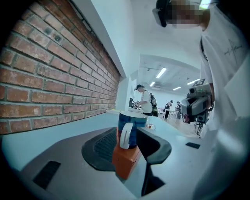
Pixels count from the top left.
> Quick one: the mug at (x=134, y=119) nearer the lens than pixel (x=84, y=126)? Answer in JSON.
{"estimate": true}
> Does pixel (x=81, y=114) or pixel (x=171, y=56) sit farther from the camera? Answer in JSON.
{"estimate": "pixel (x=171, y=56)"}
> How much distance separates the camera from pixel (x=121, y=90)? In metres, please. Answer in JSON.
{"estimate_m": 1.112}
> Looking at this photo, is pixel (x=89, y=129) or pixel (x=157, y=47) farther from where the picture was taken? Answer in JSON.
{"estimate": "pixel (x=157, y=47)"}
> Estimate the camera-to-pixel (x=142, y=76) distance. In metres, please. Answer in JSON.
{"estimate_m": 4.166}
